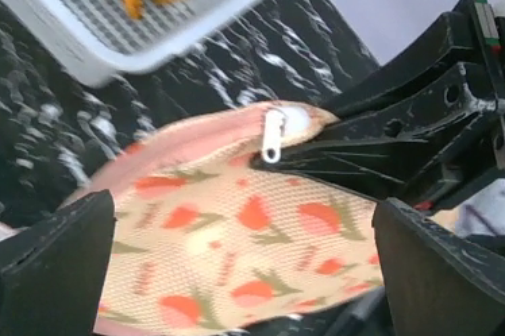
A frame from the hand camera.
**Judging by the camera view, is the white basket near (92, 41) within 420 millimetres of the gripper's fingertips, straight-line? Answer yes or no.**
yes

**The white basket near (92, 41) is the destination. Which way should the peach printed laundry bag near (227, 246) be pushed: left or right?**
left

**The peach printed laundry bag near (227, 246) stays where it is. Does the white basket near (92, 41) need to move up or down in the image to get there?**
down

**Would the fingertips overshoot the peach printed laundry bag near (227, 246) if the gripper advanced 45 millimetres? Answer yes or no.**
no

